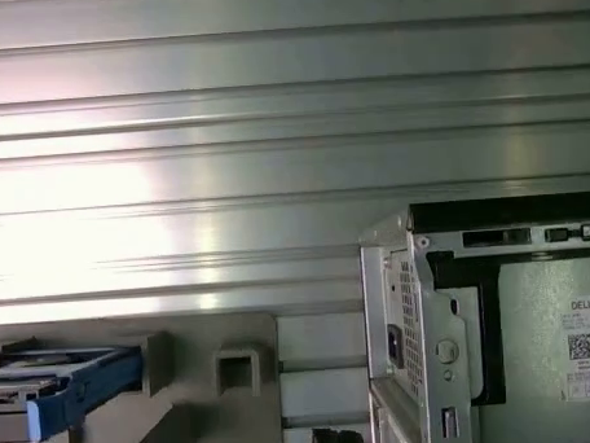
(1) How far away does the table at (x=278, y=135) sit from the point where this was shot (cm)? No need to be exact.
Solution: 37 centimeters
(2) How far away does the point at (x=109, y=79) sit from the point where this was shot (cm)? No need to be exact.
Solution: 38 centimeters
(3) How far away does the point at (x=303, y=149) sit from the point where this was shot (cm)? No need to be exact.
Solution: 37 centimeters
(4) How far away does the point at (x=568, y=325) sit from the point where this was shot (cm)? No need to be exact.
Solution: 20 centimeters
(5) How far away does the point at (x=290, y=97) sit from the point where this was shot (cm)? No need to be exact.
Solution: 37 centimeters
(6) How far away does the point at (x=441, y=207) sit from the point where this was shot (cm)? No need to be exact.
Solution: 20 centimeters
